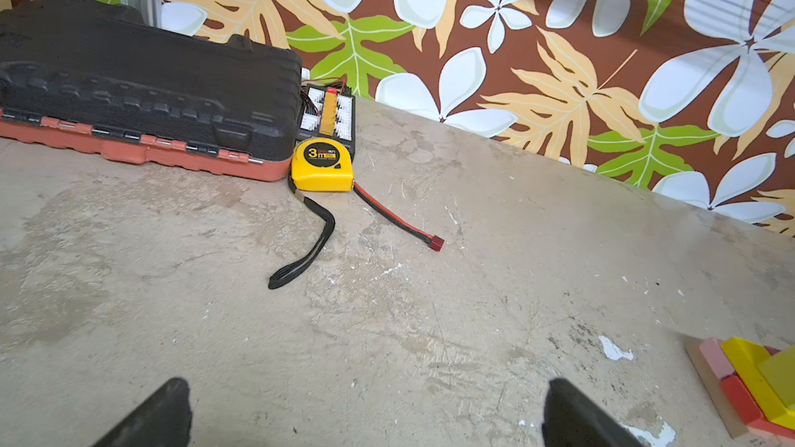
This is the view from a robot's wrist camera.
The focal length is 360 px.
the tan plank @ [737, 427] left or right of hand ... Right
jaw tips to the tan plank @ [737, 427] forward along the tool axis ... 11cm
Camera frame vertical offset sign from the gripper axis for the tan plank @ [737, 427] ... Down
